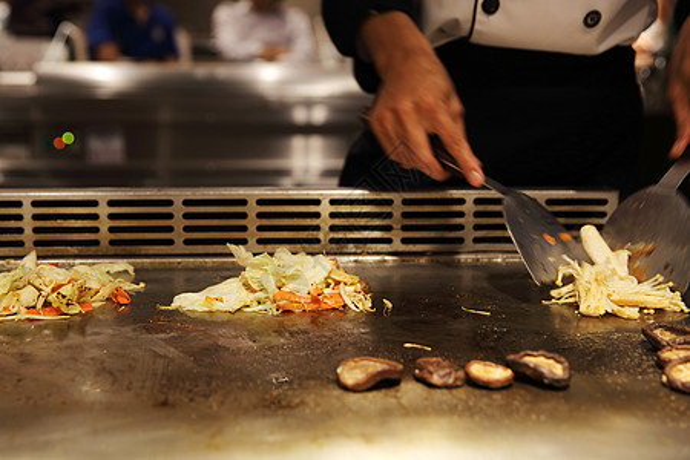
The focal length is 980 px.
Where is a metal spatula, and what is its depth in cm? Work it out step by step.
Pixel: (526, 226)
Edge pixels: (431, 137), (565, 264)
Span in pixels = √((565 − 431)² + (264 − 137)²) = 185 px
Physical span ≈ 19.0 cm
Depth = focal length × physical span / span in pixels = 980 × 19.0 / 185 = 100.6 cm
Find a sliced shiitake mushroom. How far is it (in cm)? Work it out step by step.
Pixel: (367, 371)
Edge pixels: (338, 374), (402, 368)
Span in pixels = √((402 − 338)² + (374 − 368)²) = 64 px
Physical span ≈ 5.0 cm
Depth = focal length × physical span / span in pixels = 980 × 5.0 / 64 = 76.6 cm
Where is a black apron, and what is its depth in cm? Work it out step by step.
Pixel: (531, 120)
Edge pixels: (353, 144), (641, 108)
Span in pixels = √((641 − 353)² + (144 − 108)²) = 290 px
Physical span ≈ 36.4 cm
Depth = focal length × physical span / span in pixels = 980 × 36.4 / 290 = 123.0 cm
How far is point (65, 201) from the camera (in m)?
1.073
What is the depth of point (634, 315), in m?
0.924
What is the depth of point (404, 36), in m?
1.054
